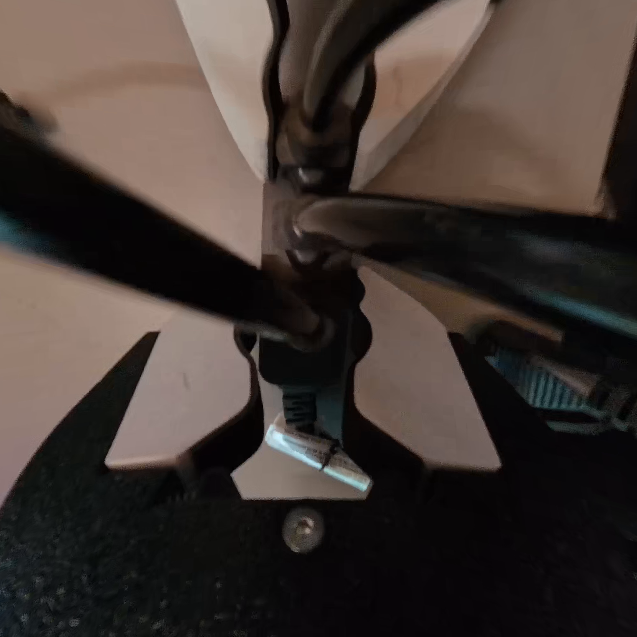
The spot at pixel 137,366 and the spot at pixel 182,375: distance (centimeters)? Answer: That's roughly 1.2 cm.
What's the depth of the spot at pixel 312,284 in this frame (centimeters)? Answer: Estimated at 10.7 cm.
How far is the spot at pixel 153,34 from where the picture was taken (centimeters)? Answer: Looks like 13.7 cm.
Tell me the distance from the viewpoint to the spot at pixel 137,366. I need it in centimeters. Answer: That's 8.1 cm.
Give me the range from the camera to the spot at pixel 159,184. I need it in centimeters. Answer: Depth: 15.3 cm.
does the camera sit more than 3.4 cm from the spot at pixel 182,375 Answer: Yes
